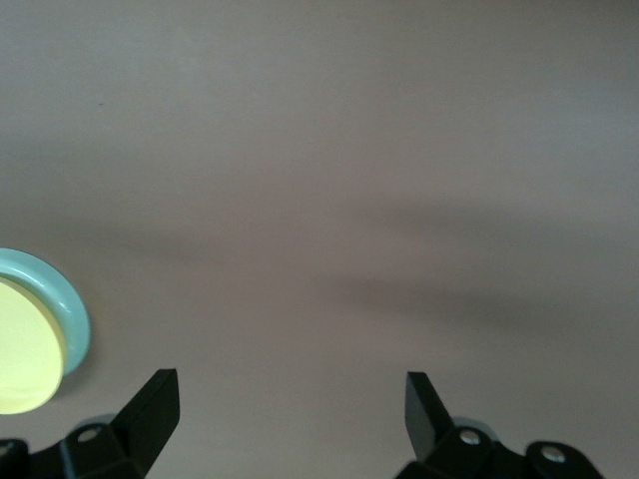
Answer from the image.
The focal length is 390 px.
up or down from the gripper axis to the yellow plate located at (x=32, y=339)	down
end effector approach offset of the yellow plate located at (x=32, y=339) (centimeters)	26.5
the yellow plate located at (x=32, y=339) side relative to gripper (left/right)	left
